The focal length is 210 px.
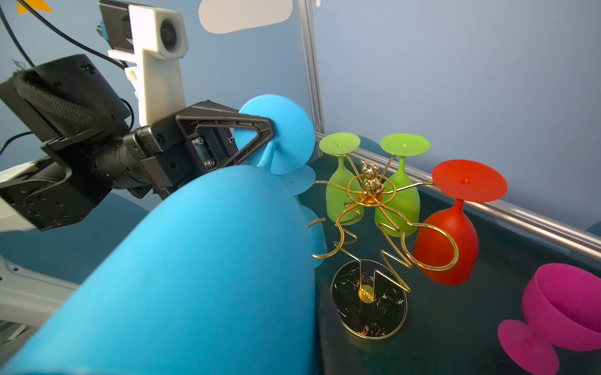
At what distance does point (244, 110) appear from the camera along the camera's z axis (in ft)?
0.625

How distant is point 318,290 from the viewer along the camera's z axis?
0.276 feet

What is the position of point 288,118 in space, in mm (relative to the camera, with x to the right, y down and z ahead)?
(-12, -44, 187)

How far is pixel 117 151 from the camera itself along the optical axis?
205 millimetres

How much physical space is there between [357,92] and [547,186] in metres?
0.513

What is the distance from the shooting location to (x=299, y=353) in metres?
0.060

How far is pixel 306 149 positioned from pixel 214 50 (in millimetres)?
588

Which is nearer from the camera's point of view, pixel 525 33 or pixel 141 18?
pixel 141 18

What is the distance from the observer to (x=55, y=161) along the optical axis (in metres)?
0.197

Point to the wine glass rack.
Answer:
[369,195]

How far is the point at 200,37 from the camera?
1.929 feet

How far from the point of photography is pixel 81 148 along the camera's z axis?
0.684ft

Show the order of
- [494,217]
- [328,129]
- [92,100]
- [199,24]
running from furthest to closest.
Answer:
[328,129]
[199,24]
[494,217]
[92,100]

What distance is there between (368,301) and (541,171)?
17.46 inches

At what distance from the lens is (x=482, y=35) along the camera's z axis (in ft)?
1.378

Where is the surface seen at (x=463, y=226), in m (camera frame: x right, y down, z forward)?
(0.223, 0.071, 0.292)

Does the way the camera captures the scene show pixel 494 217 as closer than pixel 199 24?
Yes

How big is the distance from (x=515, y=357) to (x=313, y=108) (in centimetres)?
83.0
